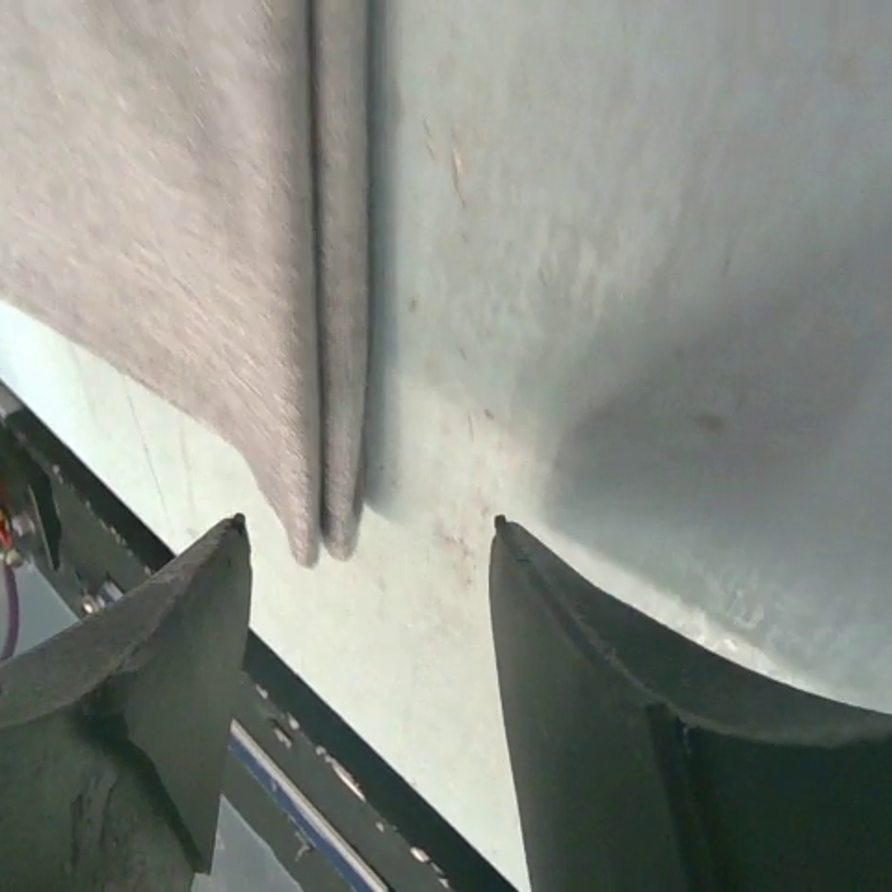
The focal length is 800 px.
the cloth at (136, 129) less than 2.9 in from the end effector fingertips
no

